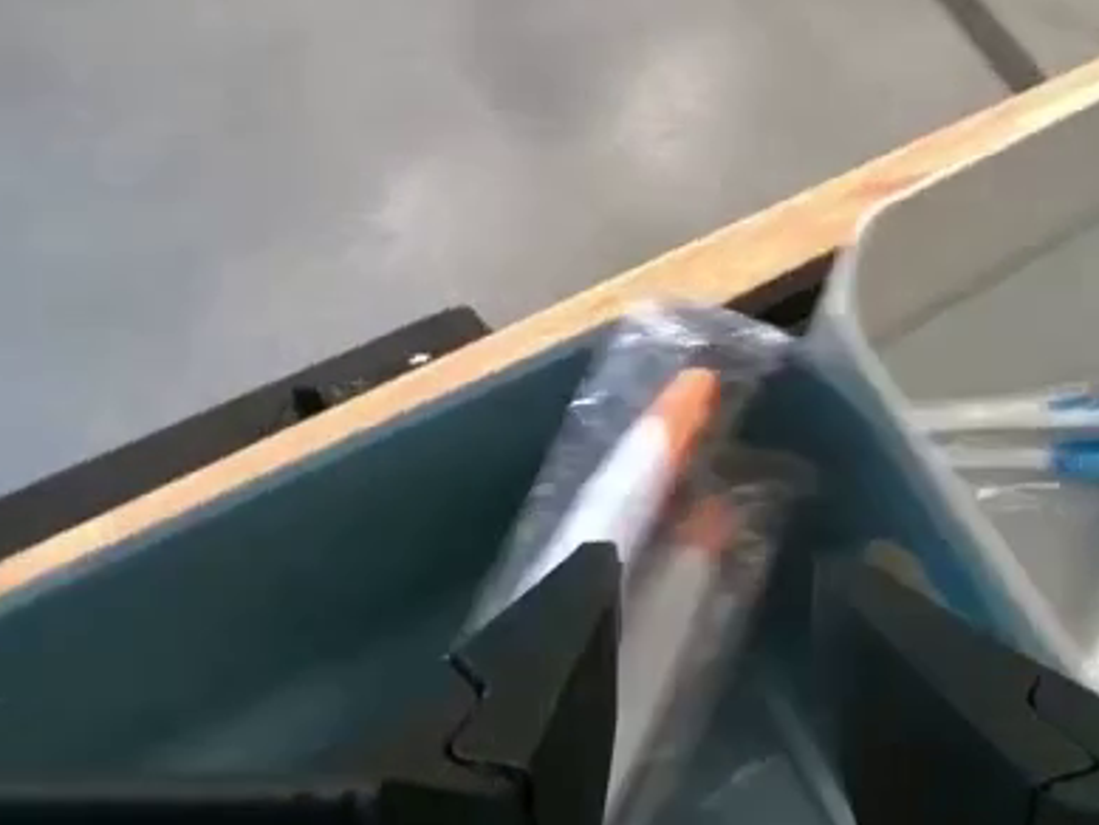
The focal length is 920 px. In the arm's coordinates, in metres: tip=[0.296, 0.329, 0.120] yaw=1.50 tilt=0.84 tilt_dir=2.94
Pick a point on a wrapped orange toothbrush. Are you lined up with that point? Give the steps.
Wrapped orange toothbrush: pixel (645, 507)
Where the gripper would land if it went straight down: (656, 692)
Error right in the picture ≈ -0.005 m
Error up in the picture ≈ 0.024 m
Picture right, in the arm's axes = (cos(yaw), sin(yaw)) = (cos(1.50), sin(1.50)) = (0.071, 0.997)
Picture up, in the arm's axes = (-sin(yaw), cos(yaw)) = (-0.997, 0.071)
Move = error right · picture right + error up · picture up = -0.005 · (0.071, 0.997) + 0.024 · (-0.997, 0.071) = (-0.024, -0.003) m
Goal = tip + move = (0.296, 0.329) + (-0.024, -0.003) = (0.272, 0.326) m
Distance to move = √((-0.024)² + (-0.003)²) = 0.024 m
Lined up (within 0.02 m)? 0.024 ≥ 0.02, so no
